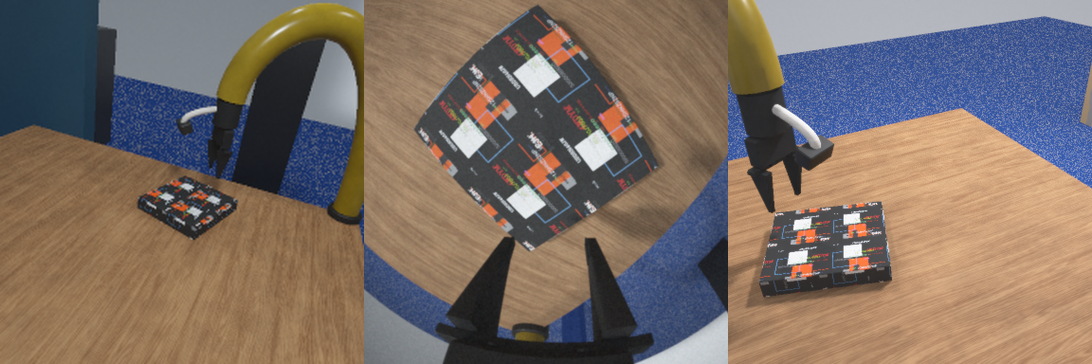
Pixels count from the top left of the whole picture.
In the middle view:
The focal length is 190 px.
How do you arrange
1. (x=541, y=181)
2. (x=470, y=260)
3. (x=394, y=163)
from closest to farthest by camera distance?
1. (x=541, y=181)
2. (x=394, y=163)
3. (x=470, y=260)

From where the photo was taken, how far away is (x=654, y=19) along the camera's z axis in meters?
0.128

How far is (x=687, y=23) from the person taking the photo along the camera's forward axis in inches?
4.78

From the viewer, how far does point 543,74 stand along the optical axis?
0.461 feet

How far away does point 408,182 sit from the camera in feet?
0.739

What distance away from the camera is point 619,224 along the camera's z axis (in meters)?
0.227

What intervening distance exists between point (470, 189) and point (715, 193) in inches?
59.99

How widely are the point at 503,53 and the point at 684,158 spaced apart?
0.227 m

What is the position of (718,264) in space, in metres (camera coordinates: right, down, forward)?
(1.472, 0.712, 1.041)

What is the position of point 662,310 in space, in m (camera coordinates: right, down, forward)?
(1.331, 1.521, 1.576)

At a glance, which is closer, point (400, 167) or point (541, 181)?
point (541, 181)

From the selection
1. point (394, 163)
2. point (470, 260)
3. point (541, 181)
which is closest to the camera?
point (541, 181)

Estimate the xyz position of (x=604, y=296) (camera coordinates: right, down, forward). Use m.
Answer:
(0.024, 0.048, 0.067)

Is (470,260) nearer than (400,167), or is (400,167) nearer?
(400,167)

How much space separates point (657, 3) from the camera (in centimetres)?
11.8

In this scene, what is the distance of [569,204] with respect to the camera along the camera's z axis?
0.606 feet

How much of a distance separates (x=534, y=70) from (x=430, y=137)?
121 millimetres

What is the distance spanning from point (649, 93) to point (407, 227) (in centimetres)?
39.5

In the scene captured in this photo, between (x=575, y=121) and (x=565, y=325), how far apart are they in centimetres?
178.5

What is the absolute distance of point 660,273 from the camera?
51.15 inches

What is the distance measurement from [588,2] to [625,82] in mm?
98

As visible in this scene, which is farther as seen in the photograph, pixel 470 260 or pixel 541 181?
pixel 470 260

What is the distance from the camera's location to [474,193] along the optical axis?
18.7 cm
